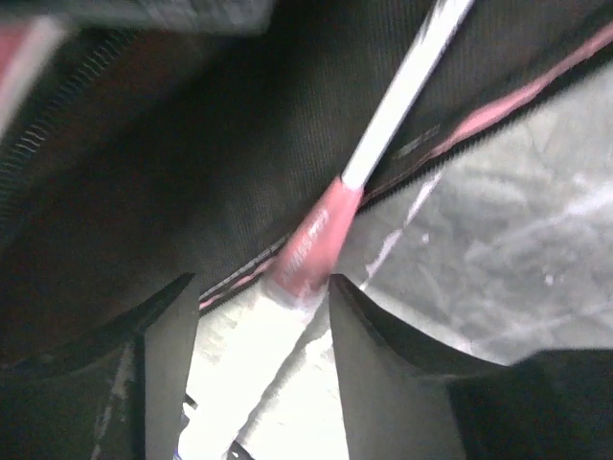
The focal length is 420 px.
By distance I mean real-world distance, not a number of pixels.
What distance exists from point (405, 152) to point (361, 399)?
0.078m

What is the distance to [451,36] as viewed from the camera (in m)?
0.113

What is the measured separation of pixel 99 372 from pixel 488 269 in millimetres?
115

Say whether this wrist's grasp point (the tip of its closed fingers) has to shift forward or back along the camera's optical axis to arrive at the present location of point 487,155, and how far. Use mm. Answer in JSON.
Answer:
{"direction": "back", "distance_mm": 27}

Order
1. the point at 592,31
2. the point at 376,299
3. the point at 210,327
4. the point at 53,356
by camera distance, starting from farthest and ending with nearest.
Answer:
the point at 210,327 → the point at 376,299 → the point at 592,31 → the point at 53,356

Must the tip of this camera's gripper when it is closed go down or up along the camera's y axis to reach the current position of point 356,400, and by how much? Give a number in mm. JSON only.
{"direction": "down", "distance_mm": 18}

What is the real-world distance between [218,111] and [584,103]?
115 millimetres

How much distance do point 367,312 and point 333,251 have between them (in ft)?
0.143

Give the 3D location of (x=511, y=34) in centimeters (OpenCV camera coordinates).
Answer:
(5.1, -4.9, 10.7)

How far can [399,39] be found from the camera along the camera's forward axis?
120mm

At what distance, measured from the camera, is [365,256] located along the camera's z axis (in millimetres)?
155

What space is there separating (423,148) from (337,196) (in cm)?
3.0

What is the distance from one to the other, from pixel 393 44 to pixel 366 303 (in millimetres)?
74

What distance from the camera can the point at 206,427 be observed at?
0.255 meters

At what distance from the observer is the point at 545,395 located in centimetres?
3.3

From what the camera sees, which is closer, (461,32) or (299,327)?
(461,32)

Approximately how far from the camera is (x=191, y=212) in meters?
0.188

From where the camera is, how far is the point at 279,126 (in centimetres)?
15.0

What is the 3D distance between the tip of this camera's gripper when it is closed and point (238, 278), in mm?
50

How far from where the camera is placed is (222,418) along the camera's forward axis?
244mm

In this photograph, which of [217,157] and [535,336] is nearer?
[535,336]

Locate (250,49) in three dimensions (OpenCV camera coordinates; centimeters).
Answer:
(-1.9, -6.2, 14.1)

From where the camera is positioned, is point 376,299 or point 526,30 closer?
point 526,30

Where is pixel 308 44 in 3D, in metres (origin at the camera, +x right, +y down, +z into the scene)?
(0.001, -0.059, 0.132)

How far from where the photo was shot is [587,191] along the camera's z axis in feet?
0.369

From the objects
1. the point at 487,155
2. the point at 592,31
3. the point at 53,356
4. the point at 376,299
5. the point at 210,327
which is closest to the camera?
the point at 53,356

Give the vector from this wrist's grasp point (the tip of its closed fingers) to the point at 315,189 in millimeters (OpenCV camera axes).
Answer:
(19, -33, 6)
